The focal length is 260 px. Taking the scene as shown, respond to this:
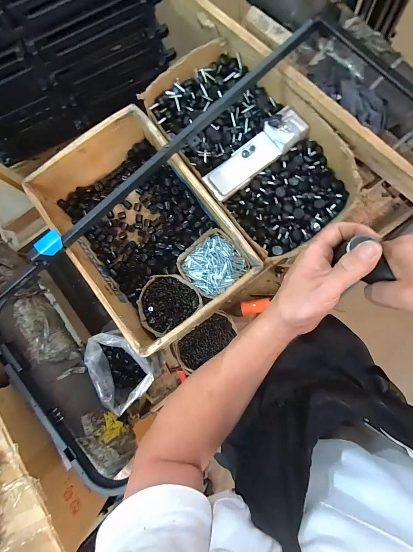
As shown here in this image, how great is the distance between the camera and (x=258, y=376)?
1.127 feet

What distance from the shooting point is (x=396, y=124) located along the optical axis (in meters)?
0.627

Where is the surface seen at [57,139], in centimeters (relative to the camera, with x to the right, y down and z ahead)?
(-88.6, -80.7, 155.9)

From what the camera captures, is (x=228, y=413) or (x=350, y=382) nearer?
(x=228, y=413)

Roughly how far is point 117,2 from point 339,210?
1.148m

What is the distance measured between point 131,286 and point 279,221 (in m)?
0.449

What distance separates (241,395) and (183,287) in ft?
1.292

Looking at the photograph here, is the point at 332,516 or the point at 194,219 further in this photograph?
the point at 194,219

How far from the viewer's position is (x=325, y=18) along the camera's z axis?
0.591 meters

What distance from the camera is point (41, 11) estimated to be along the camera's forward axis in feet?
2.988

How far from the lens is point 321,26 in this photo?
2.022ft

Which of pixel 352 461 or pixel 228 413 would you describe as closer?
pixel 352 461

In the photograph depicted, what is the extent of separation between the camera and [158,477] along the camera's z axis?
29.7cm

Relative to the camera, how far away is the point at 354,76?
2.065 ft

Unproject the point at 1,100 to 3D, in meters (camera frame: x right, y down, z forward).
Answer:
(-1.124, -0.961, 1.440)

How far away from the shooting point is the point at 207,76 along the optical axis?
0.749 meters

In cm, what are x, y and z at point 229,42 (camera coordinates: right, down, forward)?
(6.2, -63.6, 71.5)

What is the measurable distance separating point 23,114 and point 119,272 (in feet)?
4.193

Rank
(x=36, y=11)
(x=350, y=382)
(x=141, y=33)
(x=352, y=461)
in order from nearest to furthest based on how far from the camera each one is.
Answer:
(x=352, y=461), (x=350, y=382), (x=36, y=11), (x=141, y=33)

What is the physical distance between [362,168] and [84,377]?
3.032ft

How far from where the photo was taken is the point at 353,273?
0.269m

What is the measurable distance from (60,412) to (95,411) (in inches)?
2.76

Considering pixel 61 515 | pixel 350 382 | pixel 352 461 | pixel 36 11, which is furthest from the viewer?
pixel 36 11
